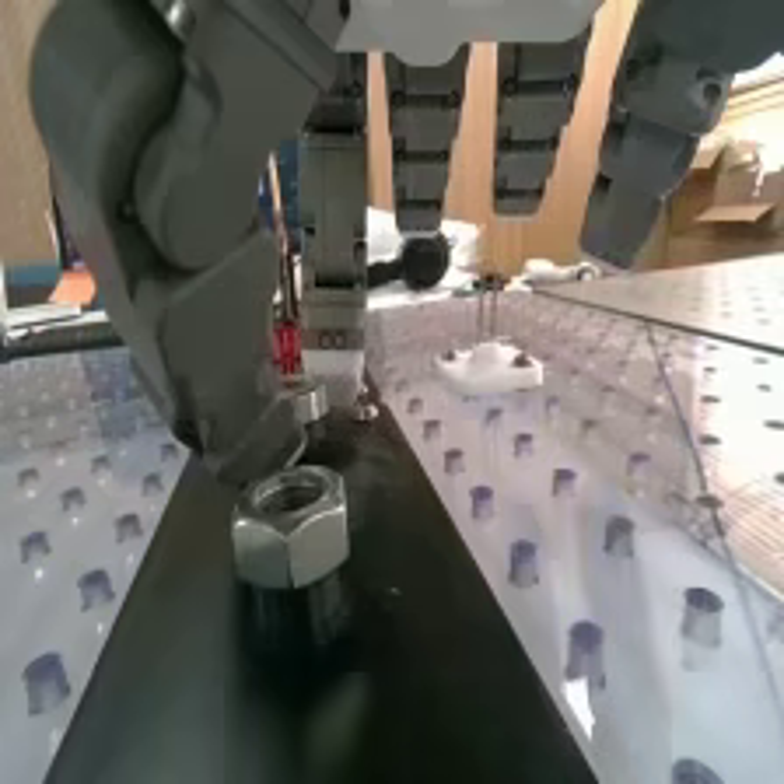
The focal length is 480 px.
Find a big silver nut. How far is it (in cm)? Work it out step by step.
Pixel: (288, 530)
Opposite edges: (290, 470), (290, 586)
Span in the image = 586 - 470 = 116 px
Actual span ≈ 1.9 cm
Depth = focal length × actual span / span in the image = 480 × 1.9 / 116 = 7.9 cm
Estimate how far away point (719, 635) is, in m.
0.083
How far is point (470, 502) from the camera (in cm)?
12.9
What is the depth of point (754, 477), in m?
0.125
